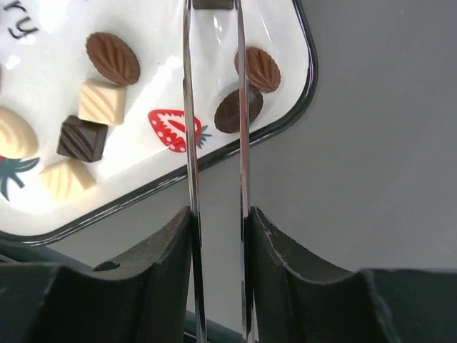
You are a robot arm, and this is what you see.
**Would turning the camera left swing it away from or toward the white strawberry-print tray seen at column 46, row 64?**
toward

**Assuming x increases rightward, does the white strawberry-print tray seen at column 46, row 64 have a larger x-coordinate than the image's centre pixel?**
no

